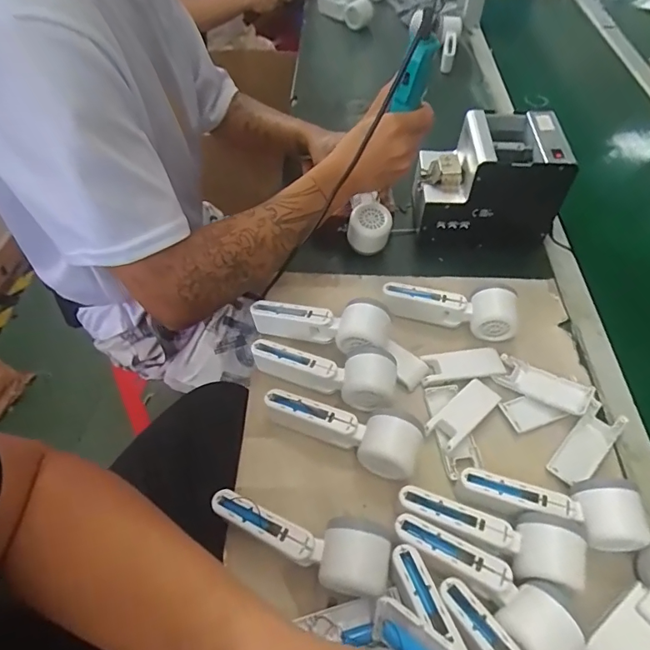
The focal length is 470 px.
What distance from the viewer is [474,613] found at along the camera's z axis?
389 mm

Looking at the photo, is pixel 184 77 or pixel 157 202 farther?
pixel 184 77

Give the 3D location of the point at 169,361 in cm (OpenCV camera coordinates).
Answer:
(-26.2, 6.1, 79.3)

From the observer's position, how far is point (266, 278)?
56.8 cm

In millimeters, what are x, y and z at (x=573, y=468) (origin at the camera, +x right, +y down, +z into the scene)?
(258, 149, 489)

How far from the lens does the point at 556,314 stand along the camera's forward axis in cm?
61.7

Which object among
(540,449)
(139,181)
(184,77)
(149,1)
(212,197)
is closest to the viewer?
(139,181)

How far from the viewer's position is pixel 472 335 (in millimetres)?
603

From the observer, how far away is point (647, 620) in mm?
389

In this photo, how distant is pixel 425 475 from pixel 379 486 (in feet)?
0.166

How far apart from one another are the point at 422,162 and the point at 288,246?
273 millimetres

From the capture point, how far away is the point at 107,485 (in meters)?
0.339

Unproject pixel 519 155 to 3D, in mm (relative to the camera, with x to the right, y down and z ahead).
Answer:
(266, -232, 644)

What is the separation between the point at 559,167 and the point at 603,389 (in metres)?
0.279

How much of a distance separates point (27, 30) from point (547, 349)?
0.633 meters

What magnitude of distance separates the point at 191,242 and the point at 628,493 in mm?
498

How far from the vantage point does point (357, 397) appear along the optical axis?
513 mm

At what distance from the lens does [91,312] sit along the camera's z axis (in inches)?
30.33

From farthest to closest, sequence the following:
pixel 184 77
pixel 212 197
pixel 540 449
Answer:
pixel 212 197
pixel 184 77
pixel 540 449

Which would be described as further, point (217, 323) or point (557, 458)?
point (217, 323)

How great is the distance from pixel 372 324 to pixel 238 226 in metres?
0.190

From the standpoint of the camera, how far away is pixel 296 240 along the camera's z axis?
0.566 meters

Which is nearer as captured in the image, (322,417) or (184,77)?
(322,417)
